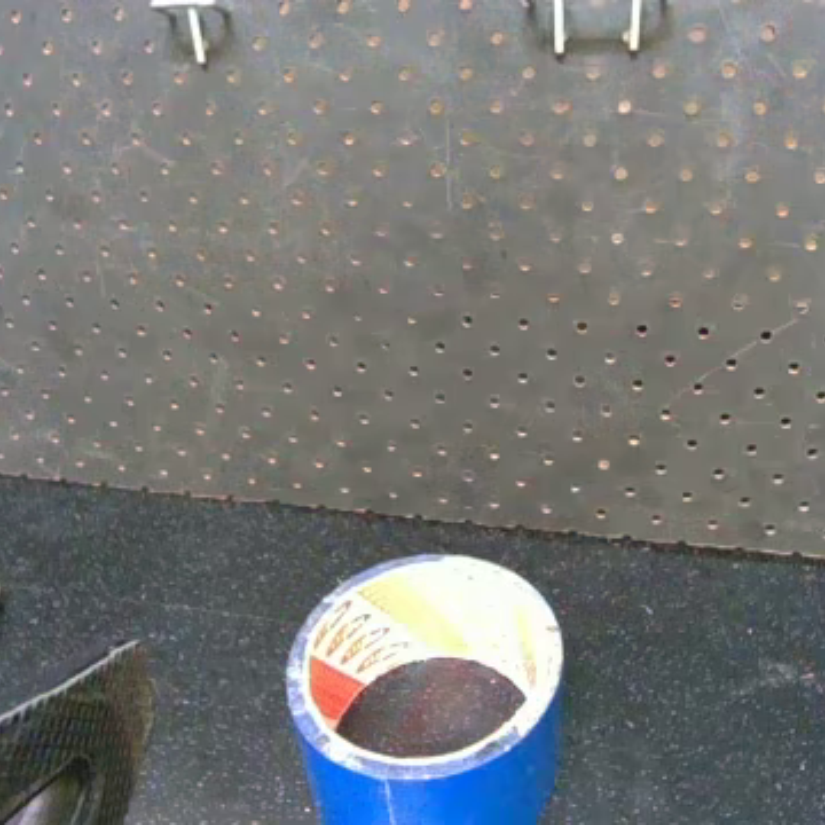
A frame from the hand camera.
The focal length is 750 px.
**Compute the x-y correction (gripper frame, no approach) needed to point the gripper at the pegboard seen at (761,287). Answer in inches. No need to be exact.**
Right: 4 in, down: 1 in

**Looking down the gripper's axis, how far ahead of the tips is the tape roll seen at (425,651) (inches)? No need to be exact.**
6 in

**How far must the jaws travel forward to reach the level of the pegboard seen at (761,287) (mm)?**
226 mm

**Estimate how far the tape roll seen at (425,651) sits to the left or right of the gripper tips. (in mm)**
Left: 31 mm

